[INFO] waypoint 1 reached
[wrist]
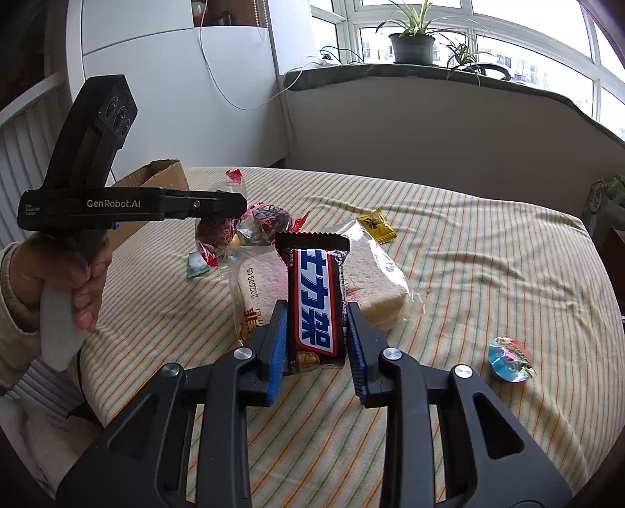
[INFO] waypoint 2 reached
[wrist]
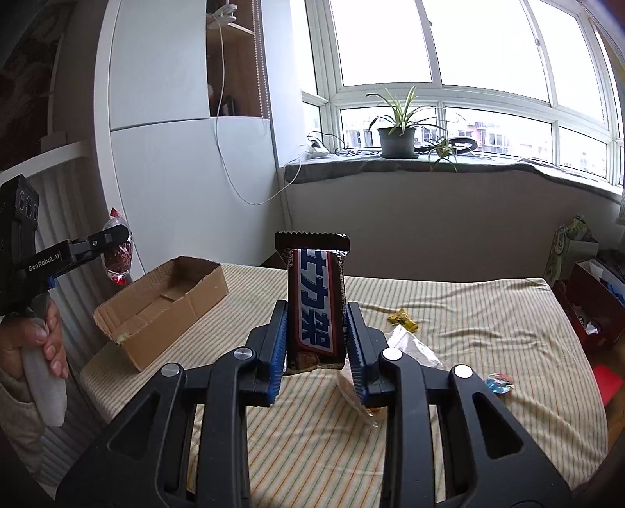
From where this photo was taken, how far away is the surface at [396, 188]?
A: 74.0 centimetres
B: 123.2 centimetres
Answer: A
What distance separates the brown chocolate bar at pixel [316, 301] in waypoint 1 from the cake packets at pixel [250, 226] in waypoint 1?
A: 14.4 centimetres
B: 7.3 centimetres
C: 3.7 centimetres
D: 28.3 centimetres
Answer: A
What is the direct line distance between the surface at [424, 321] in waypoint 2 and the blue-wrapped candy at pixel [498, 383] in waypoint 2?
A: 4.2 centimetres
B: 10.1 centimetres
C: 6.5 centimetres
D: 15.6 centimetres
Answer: D
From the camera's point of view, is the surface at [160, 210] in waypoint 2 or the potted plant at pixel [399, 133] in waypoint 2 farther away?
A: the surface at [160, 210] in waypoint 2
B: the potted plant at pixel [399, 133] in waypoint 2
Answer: B
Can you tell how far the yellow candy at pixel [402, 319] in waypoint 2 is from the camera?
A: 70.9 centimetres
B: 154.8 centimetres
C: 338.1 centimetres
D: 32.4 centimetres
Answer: D
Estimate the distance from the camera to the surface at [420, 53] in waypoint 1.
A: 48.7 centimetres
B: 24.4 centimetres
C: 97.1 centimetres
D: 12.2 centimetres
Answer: A
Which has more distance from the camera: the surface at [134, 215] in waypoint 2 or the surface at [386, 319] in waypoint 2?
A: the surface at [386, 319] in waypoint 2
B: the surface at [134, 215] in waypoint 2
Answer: B
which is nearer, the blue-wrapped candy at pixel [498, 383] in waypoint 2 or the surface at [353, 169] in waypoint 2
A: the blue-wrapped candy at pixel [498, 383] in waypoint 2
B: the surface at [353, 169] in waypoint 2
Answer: A
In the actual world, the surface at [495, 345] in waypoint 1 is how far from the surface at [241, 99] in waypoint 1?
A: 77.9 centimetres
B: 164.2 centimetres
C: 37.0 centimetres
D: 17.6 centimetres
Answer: A
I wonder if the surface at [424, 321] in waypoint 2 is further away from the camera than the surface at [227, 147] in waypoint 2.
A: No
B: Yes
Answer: A
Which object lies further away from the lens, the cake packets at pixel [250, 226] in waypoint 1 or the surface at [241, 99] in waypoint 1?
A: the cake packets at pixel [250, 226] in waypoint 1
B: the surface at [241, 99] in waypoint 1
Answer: B
